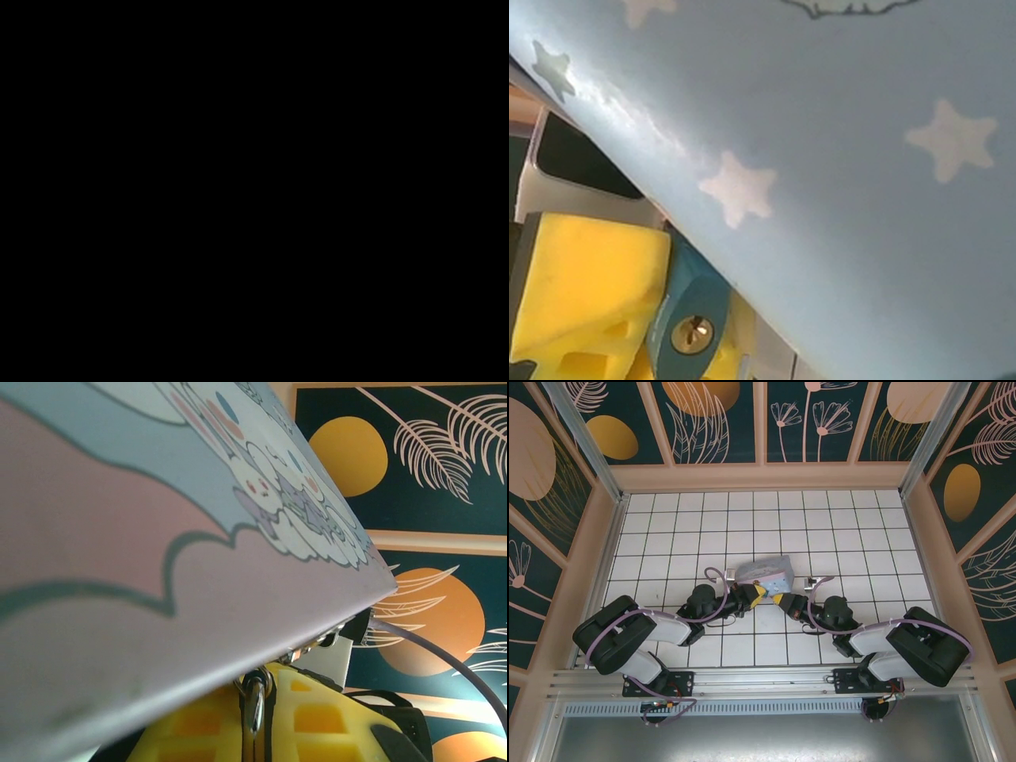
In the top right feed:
<question>Find the distance between the spot at pixel (609, 17) and the camera. I need it in cm.</question>
<answer>~6.6cm</answer>
<question>Compute the norm of the vector from the spot at pixel (681, 362) to the padlock located at (684, 305). I need it in cm.</question>
<answer>~1.8cm</answer>
<question>how far away is the padlock located at (684, 305) from the camera in this shot
I need it in cm.</question>
<answer>~11.5cm</answer>
<question>How far does the keyhole located at (696, 337) lie from the point of view of this shot, in cm?</question>
<answer>~12.2cm</answer>
<question>Is it the spot at pixel (563, 284) or the spot at pixel (785, 173) that's farther from the camera?</question>
<answer>the spot at pixel (563, 284)</answer>
<question>What distance is the spot at pixel (681, 362) from the camera at, in cm?</question>
<answer>~12.6cm</answer>
